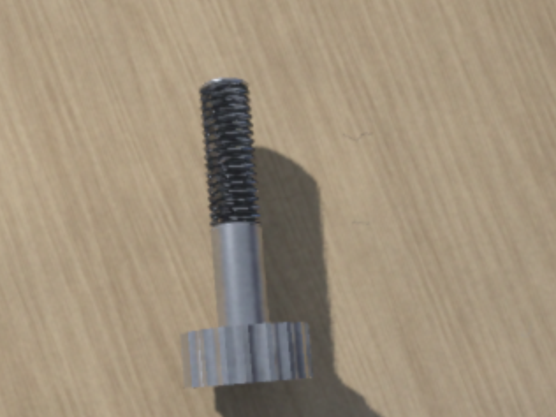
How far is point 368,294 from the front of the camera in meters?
0.204

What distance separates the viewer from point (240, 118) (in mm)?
185

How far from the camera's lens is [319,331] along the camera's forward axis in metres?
0.198

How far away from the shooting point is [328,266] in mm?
203

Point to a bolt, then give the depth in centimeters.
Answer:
(238, 259), 17.6 centimeters

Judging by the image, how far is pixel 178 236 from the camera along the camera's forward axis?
195 millimetres

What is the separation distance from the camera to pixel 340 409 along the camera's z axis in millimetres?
195
